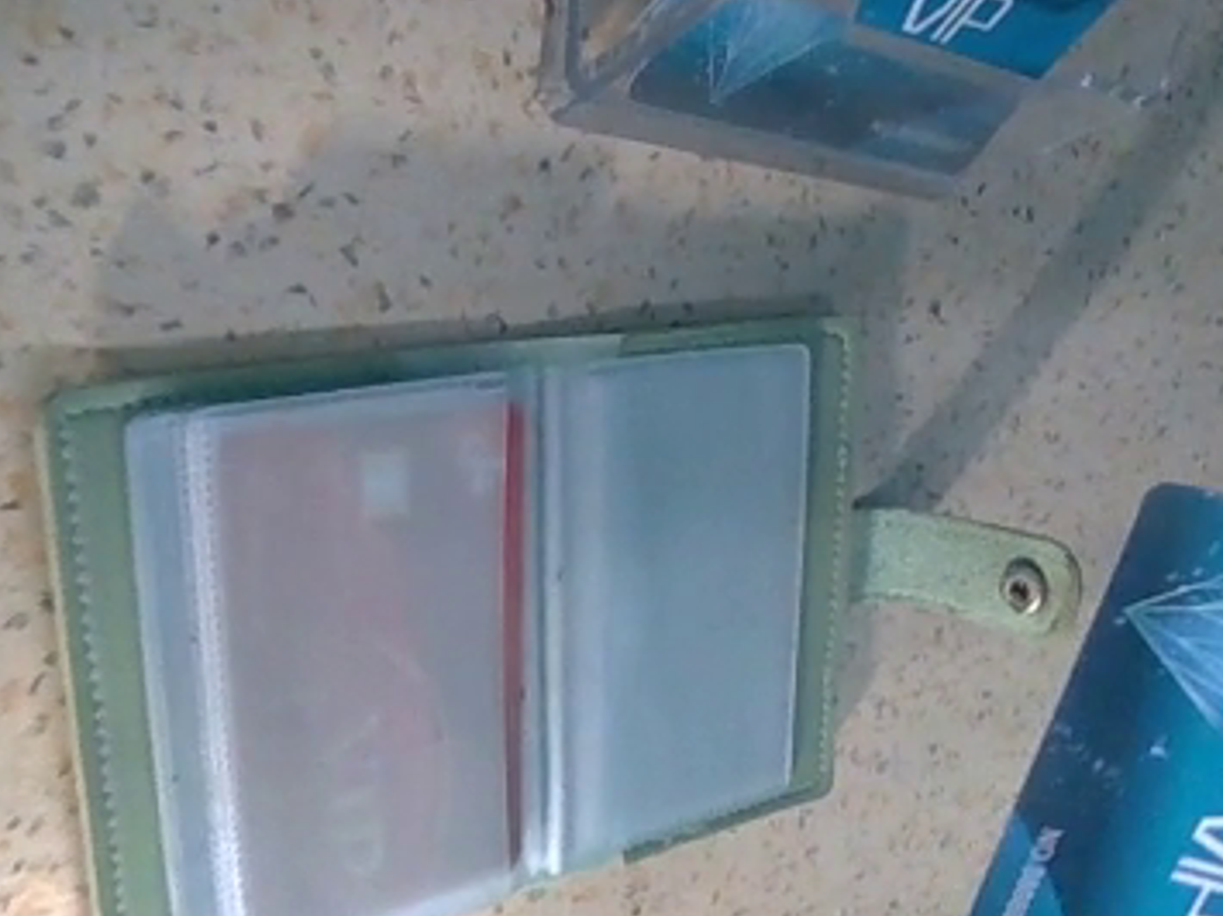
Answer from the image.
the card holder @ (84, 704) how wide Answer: 10.1 centimeters.
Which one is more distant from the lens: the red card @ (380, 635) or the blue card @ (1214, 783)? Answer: The red card.
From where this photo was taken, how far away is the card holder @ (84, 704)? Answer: 19.4 centimeters.
